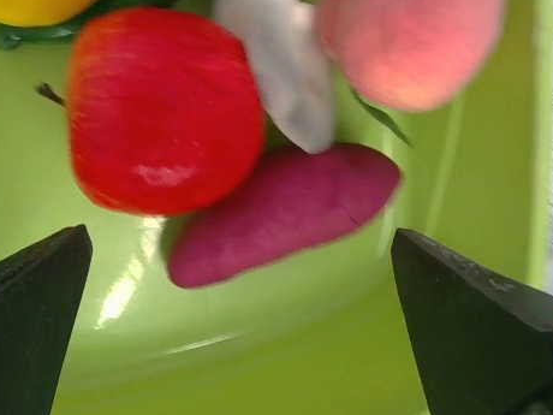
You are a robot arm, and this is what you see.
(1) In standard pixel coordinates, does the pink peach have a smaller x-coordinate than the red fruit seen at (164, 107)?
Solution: No.
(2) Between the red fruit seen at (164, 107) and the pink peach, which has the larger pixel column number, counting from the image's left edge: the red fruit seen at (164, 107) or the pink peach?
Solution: The pink peach.
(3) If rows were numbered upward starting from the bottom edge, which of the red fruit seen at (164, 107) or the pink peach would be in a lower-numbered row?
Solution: The red fruit.
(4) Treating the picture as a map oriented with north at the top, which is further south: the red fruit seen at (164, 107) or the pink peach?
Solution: The red fruit.
